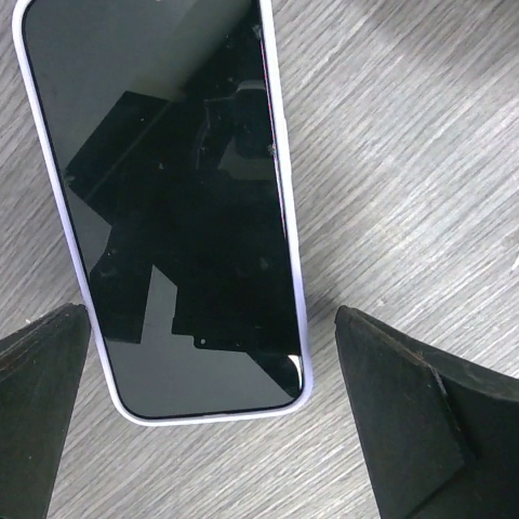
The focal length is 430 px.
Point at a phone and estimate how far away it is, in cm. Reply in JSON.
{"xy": [154, 94], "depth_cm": 12.6}
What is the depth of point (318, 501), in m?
0.18
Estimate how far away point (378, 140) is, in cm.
13.6
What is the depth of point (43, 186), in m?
0.15
